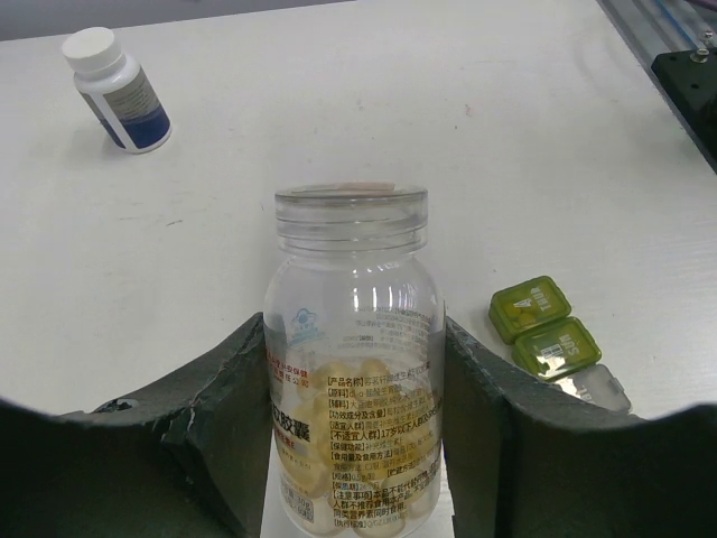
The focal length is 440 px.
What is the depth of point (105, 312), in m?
0.30
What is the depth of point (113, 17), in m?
0.52
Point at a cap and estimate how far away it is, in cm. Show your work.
Pixel: (91, 49)
Edge pixels: (68, 61), (114, 38)
Size in pixels = sqrt((114 - 68)^2 + (61 - 38)^2) = 51 px
Physical size: about 3.6 cm
Depth = focal length * physical size / size in pixels = 440 * 3.6 / 51 = 31.1 cm
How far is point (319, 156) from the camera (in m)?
0.36
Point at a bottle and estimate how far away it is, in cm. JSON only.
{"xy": [354, 313], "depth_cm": 10.4}
